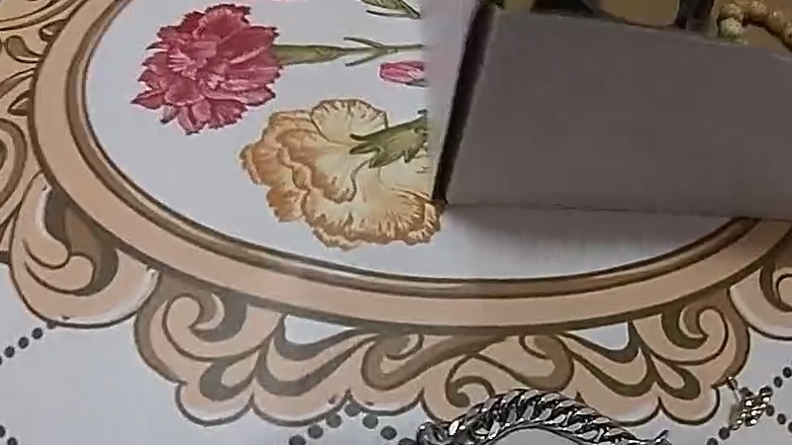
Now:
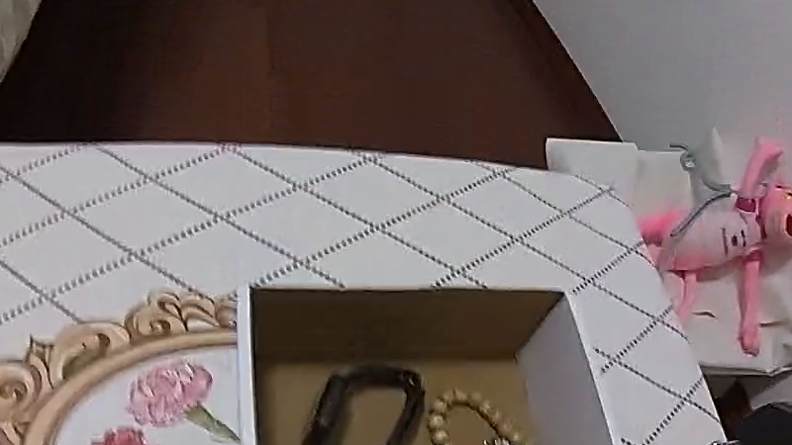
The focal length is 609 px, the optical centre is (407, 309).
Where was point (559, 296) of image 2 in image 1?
out of view
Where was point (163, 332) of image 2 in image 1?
out of view
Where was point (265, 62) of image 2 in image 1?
out of view
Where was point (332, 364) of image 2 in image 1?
out of view
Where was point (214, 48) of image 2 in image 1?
out of view
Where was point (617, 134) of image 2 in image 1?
out of view
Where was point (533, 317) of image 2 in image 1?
out of view
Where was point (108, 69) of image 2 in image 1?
out of view
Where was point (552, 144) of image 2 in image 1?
out of view
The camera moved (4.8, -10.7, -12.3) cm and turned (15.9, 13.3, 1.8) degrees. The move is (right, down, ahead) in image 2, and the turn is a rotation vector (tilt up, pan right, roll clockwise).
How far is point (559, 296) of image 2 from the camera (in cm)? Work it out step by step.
Match in image 1: out of view, so can't triangulate
Estimated depth ≈ 32.8 cm
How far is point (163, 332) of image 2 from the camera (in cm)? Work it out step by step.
Match in image 1: out of view, so can't triangulate
Estimated depth ≈ 32.6 cm
